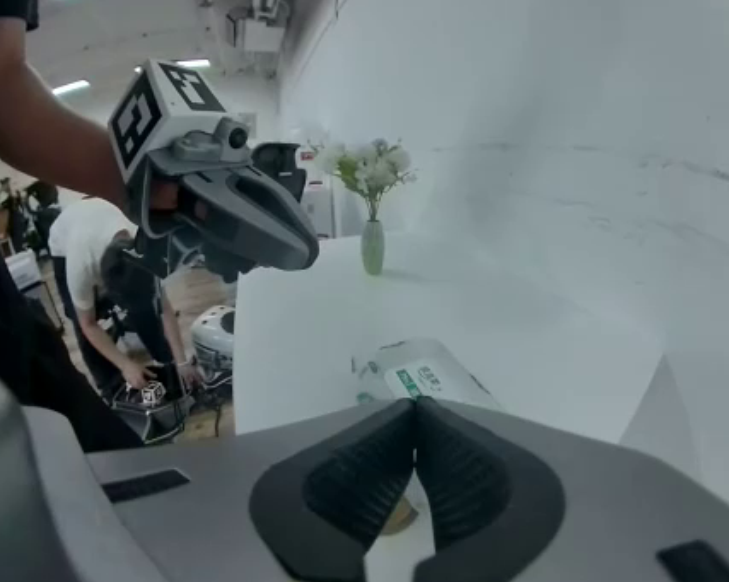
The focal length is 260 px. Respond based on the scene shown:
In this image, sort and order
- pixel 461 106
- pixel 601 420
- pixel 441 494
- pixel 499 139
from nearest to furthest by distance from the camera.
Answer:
pixel 441 494 < pixel 601 420 < pixel 499 139 < pixel 461 106

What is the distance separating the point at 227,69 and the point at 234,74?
0.231 meters

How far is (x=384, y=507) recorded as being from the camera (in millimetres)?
93

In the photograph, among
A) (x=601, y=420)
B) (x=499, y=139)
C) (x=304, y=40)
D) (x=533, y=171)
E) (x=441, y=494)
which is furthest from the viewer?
(x=304, y=40)

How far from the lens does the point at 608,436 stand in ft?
0.674

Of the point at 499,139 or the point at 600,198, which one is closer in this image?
the point at 600,198

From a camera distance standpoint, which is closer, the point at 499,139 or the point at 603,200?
the point at 603,200

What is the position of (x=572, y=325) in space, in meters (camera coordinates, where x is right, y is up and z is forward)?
(0.394, -0.075, 0.399)

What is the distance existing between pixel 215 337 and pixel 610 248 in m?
1.875

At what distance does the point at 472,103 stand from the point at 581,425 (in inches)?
31.53

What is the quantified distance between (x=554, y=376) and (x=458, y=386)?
17.7 cm

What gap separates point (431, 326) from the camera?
1.479ft

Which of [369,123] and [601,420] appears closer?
[601,420]

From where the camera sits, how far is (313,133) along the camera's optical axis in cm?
195.7

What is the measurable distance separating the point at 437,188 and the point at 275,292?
618 mm

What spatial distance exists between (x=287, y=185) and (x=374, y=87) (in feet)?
2.689

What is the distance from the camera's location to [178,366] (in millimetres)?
1471

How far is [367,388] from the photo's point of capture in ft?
0.918

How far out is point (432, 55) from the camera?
0.677 m

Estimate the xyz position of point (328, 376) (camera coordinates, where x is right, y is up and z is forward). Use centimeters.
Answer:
(-5.2, -12.0, 36.2)

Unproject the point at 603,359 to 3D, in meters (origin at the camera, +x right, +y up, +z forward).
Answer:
(0.382, -0.123, 0.311)

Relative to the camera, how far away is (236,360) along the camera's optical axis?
39.7 centimetres

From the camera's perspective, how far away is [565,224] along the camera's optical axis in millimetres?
436
